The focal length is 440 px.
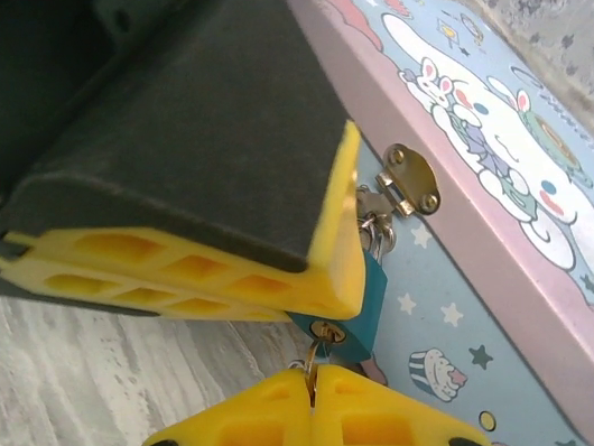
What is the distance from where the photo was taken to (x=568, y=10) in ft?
1.462

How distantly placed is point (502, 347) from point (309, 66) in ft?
0.283

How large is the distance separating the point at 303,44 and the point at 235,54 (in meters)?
0.019

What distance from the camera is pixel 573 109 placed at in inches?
15.74

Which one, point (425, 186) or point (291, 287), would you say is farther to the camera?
point (425, 186)

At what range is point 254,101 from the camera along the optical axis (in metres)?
0.062

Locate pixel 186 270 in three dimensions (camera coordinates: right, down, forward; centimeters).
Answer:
(-1.6, 0.7, 6.3)

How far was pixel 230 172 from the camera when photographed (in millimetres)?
55

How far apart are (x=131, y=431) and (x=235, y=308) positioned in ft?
0.254

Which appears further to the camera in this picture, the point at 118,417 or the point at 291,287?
the point at 118,417

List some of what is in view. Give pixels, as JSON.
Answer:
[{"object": "key", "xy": [314, 355]}]

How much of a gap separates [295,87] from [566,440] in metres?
0.105

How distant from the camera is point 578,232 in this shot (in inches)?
5.04

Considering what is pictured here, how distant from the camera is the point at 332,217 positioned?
0.069 meters

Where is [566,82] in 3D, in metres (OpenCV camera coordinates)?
(0.271, -0.142, 0.431)

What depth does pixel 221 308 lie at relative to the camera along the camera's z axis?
3.30 inches

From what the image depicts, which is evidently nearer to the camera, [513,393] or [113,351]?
[513,393]

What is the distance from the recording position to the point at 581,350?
0.098 meters
